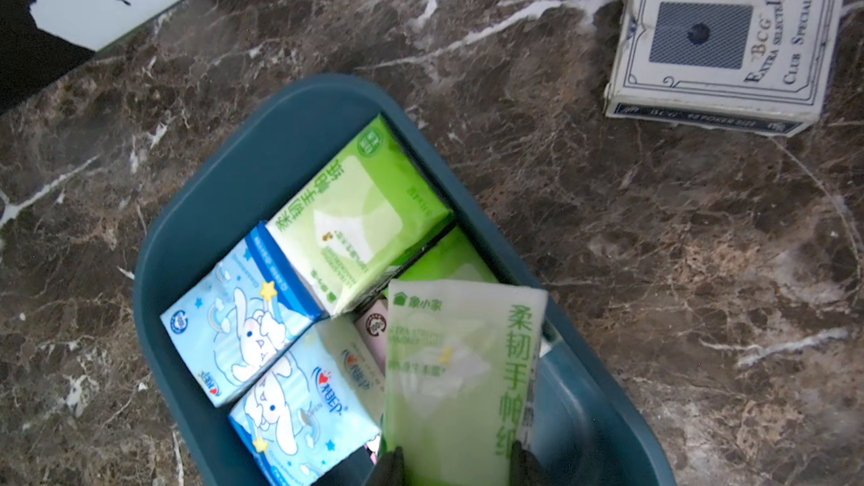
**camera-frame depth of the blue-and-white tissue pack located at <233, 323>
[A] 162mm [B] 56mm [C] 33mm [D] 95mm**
A

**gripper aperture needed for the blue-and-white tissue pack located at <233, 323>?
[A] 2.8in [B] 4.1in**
A

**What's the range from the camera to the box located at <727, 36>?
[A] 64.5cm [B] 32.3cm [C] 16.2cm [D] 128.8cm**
C

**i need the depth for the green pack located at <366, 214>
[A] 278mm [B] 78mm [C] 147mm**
C

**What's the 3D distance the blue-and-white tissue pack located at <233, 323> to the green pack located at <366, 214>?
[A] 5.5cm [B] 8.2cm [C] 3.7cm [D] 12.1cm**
B

